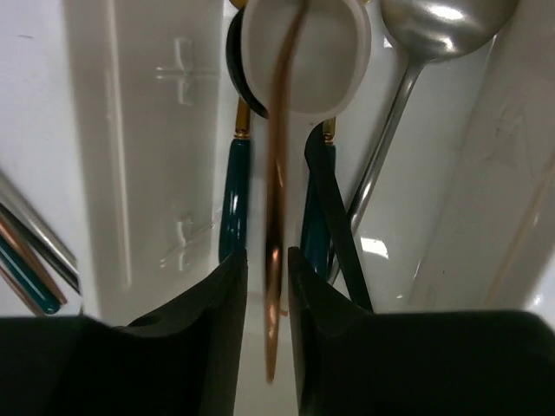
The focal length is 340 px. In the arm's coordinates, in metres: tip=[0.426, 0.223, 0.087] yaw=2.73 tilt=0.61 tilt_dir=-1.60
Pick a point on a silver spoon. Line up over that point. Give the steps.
Silver spoon: pixel (438, 30)
Going straight down, the gripper lands at: (281, 233)
Error right in the image ≈ 0.062 m
Error up in the image ≈ 0.089 m
Image right, in the arm's axes = (cos(yaw), sin(yaw)) = (cos(2.73), sin(2.73)) = (-0.916, 0.400)
Image up, in the arm's axes = (-sin(yaw), cos(yaw)) = (-0.400, -0.916)
Move = error right × image right + error up × image up = 0.062 × (-0.916, 0.400) + 0.089 × (-0.400, -0.916) = (-0.092, -0.057) m
New position = tip + move = (0.426, 0.223) + (-0.092, -0.057) = (0.334, 0.166) m
Length of the move = √((-0.092)² + (-0.057)²) = 0.108 m
Lined up before moving (within 0.02 m)? 0.108 ≥ 0.02, so no
